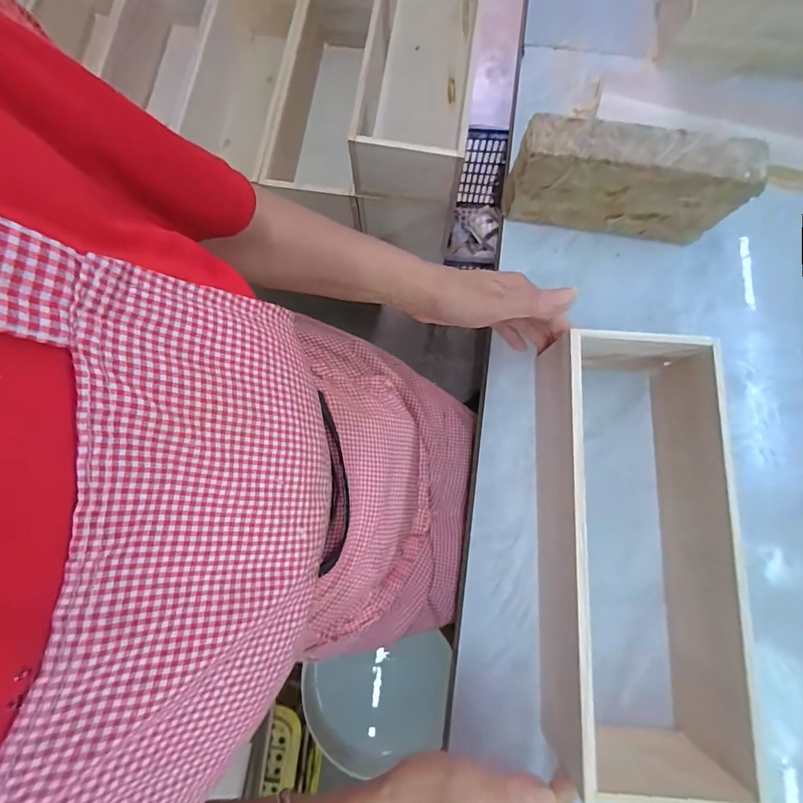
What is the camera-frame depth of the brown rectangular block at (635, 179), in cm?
41.0
